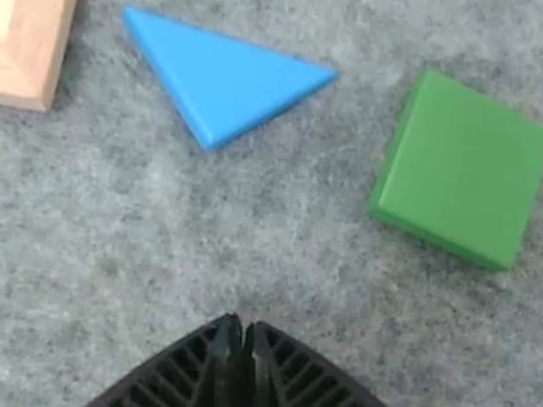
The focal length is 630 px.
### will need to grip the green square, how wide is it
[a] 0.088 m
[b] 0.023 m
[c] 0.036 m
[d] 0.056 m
[c] 0.036 m

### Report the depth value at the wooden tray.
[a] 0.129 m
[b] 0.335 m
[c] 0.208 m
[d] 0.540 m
[a] 0.129 m

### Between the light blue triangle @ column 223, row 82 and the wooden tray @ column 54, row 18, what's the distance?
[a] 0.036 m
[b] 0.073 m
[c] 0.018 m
[a] 0.036 m

